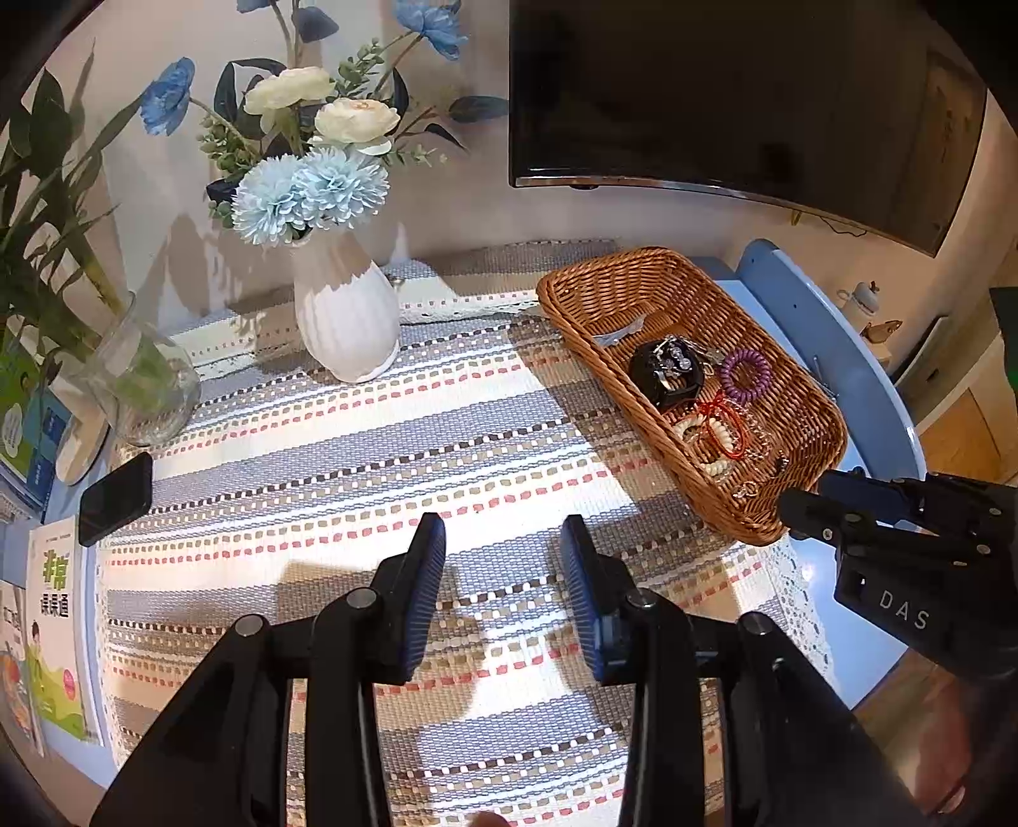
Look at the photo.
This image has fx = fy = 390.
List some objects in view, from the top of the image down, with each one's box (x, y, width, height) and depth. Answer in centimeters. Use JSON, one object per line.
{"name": "white artificial flower", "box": [315, 98, 85, 56], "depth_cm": 17.2}
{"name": "blue artificial flower", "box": [296, 146, 93, 82], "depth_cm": 19.0}
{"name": "blue artificial flower", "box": [233, 155, 74, 91], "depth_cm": 17.8}
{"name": "white ceramic vase", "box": [291, 229, 108, 154], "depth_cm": 28.3}
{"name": "brown wicker basket", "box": [538, 247, 309, 298], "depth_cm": 38.4}
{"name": "purple coil hair tie", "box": [718, 348, 54, 58], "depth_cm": 31.9}
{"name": "red string bracelet", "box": [696, 391, 52, 69], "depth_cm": 29.4}

